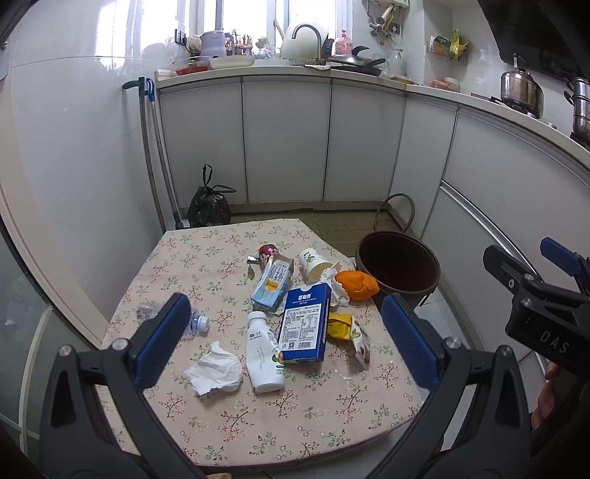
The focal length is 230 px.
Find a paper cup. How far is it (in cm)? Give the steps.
Pixel: (314, 263)
Opposite edges: (303, 272), (320, 254)
Size in the image = sqrt((320 - 303)^2 + (272 - 254)^2) = 25 px
Real size: about 5.7 cm
Depth = focal length * real size / size in the image = 230 * 5.7 / 25 = 52.4 cm
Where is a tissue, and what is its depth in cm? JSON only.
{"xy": [218, 370], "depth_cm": 31.5}
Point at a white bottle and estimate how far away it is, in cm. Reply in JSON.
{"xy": [265, 364], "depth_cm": 33.5}
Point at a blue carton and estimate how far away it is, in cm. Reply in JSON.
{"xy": [302, 338], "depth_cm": 36.8}
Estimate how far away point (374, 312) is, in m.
0.462
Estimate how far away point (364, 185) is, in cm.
118.6
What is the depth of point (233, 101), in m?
0.871
